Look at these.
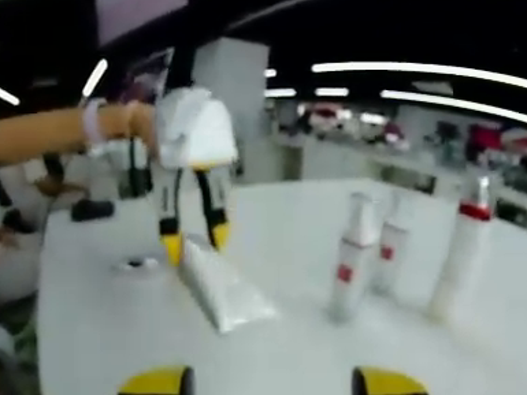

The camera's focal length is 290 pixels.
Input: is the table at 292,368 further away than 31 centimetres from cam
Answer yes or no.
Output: No
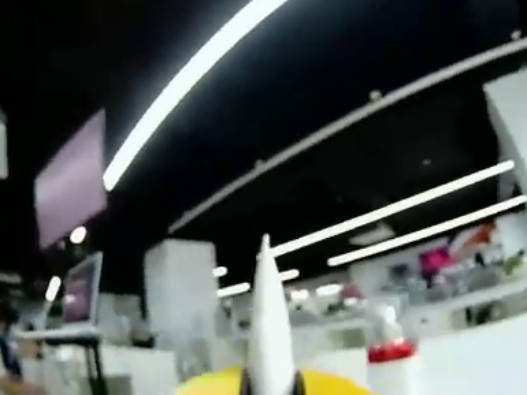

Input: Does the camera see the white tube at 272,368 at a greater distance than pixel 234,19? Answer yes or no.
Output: No
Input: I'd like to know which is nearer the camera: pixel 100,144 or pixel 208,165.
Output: pixel 100,144
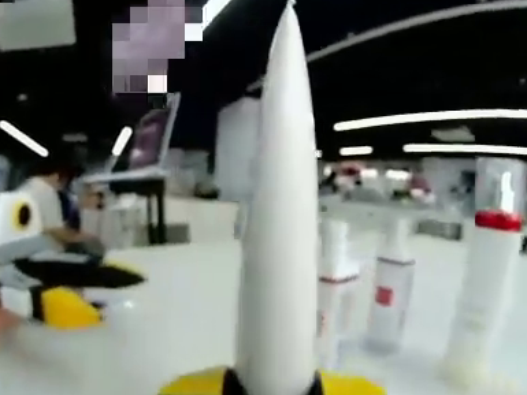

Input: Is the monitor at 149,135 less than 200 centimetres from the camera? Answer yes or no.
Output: Yes
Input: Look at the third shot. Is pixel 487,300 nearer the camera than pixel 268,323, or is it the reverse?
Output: pixel 268,323
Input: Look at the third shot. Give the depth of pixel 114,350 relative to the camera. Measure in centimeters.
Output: 21.0
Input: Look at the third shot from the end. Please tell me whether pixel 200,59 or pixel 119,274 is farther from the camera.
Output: pixel 200,59
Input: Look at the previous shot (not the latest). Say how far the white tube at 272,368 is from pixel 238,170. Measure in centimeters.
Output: 364.4
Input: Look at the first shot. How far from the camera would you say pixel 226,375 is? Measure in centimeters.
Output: 18.5
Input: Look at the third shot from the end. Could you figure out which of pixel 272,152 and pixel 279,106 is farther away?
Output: pixel 279,106
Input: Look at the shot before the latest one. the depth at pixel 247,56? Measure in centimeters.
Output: 229.9
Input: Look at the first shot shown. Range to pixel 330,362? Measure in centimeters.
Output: 20.1
